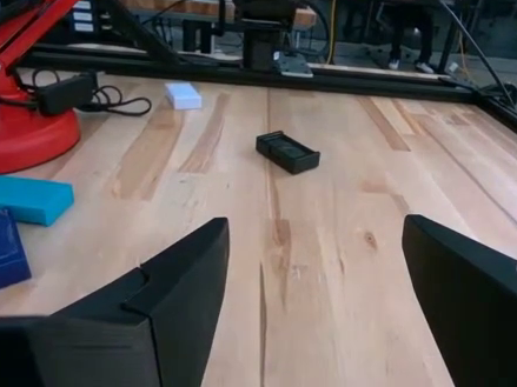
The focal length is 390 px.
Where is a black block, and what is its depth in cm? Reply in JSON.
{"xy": [287, 151], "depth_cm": 38.3}
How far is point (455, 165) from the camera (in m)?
0.424
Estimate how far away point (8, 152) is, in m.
0.315
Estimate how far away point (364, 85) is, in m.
0.616
